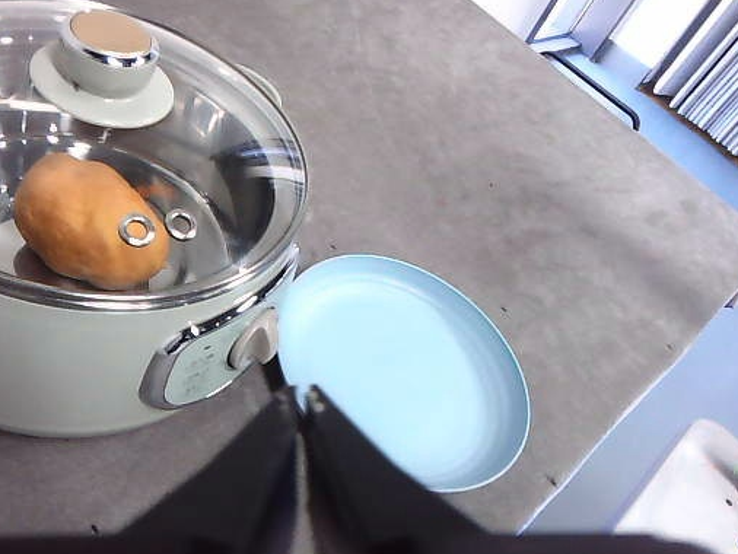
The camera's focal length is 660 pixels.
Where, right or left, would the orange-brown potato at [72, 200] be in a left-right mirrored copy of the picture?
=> Right
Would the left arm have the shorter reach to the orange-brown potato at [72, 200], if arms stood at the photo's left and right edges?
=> Yes
